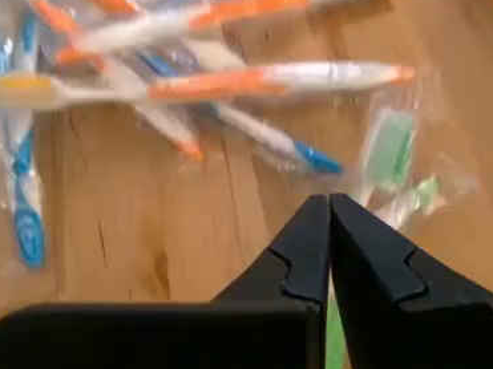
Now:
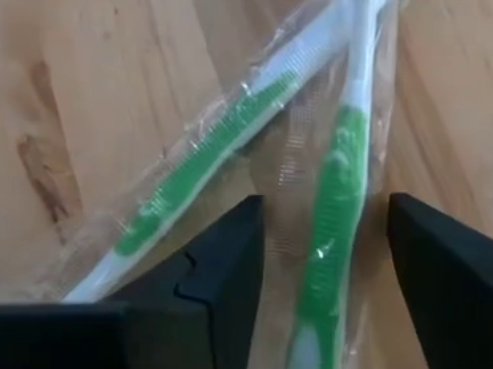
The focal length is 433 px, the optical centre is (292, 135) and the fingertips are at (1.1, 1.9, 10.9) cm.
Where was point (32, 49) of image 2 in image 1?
[158, 244]
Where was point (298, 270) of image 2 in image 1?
out of view
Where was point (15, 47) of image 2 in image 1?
[147, 242]
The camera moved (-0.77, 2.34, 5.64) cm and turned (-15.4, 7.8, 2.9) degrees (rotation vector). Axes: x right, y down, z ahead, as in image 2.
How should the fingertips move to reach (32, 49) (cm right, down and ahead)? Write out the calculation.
Same point in image 1: (158, 244)
Lens distortion: small
With the camera's turn undone = (158, 244) rotated by (15.4, -7.8, -2.9) degrees = (99, 136)
Disparity in y = 136 - 49 = 87 px
Pixels from centre = 136 - 135 = 1 px
Depth = (focal length × move down - pixels from centre × move ahead) / disparity = (433 × 2.34 - 1 × 5.64) / 87 = (1013.22 - 5.64) / 87 = 1007.58 / 87 = 11.6 cm
Right of the camera = (x - centre x) × depth / focal length = (32 - 292) × 11.6 / 433 = -7.0 cm
Down from the camera = (y - centre y) × depth / focal length = (49 - 135) × 11.6 / 433 = -2.3 cm
Offset = (right, down, depth) - fingertips = (-7.0, -2.3, 11.6) - (1.1, 1.9, 10.9) = (-8.1, -4.2, 0.7) cm
If I closed now, would that point be between the fingertips? no
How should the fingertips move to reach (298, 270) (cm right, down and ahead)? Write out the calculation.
Same point in image 1: out of view, so can't triangulate
Depth ≈ 10.2 cm
Right of the camera = (x - centre x) × depth / focal length = (298 - 292) × 10.2 / 433 = 0.1 cm
Down from the camera = (y - centre y) × depth / focal length = (270 - 135) × 10.2 / 433 = 3.2 cm
Offset = (right, down, depth) - fingertips = (0.1, 3.2, 10.2) - (1.1, 1.9, 10.9) = (-1.0, 1.3, -0.7) cm
If I closed now, would that point be between the fingertips? maybe
